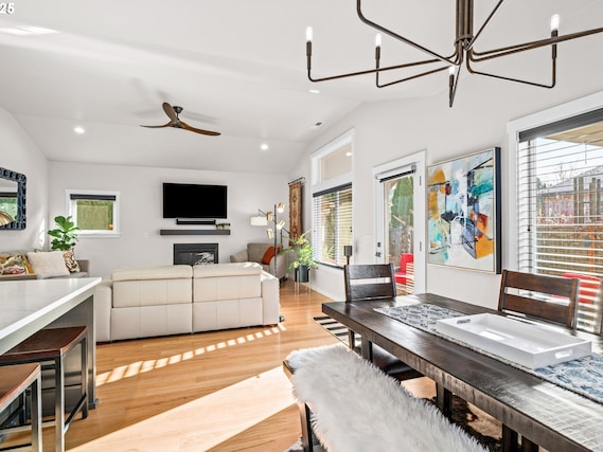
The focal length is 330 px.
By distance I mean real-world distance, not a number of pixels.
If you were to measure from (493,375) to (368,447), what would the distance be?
446mm

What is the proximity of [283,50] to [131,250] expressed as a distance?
6094 mm

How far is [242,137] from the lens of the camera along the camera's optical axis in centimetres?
672

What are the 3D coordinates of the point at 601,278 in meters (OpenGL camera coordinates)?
(1.89, -0.33, -2.05)

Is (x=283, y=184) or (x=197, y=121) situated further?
(x=283, y=184)

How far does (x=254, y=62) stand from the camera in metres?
2.82

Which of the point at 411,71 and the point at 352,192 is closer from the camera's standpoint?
the point at 411,71

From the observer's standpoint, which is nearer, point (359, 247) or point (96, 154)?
point (359, 247)

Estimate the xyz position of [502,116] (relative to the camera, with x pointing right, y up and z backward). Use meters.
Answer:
(1.59, 0.86, -2.58)

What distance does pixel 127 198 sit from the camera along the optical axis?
7.24 meters

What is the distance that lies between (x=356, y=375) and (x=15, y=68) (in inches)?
194

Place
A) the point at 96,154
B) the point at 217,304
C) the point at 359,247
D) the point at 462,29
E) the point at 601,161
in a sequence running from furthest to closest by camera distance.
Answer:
the point at 96,154 > the point at 359,247 > the point at 217,304 > the point at 601,161 > the point at 462,29

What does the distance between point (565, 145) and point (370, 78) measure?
5.33 feet

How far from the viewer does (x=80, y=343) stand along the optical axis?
2.14m

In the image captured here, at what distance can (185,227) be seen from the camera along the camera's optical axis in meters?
7.63

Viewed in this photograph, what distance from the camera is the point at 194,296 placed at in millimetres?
3675

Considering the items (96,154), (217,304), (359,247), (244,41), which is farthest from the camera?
(96,154)

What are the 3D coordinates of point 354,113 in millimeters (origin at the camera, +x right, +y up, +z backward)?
(796, 1682, -4932)

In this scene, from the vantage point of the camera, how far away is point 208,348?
10.7 feet

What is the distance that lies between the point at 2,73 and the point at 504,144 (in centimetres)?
543

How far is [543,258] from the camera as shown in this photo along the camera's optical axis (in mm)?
2388

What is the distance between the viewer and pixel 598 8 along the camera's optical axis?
6.32 ft

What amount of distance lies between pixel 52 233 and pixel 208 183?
3.15 m
